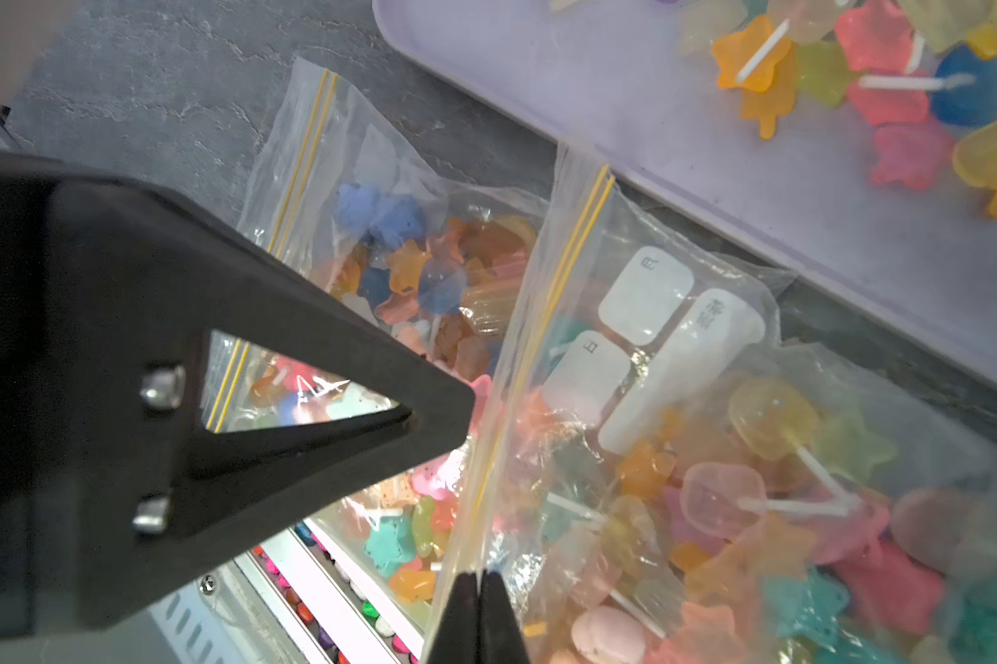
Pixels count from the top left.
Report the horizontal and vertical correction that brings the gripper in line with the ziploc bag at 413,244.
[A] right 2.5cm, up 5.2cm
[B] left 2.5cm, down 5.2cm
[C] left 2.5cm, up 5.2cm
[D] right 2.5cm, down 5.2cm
C
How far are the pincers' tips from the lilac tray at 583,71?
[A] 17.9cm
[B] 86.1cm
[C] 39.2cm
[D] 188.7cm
A
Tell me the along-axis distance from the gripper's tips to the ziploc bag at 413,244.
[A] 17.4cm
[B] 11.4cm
B
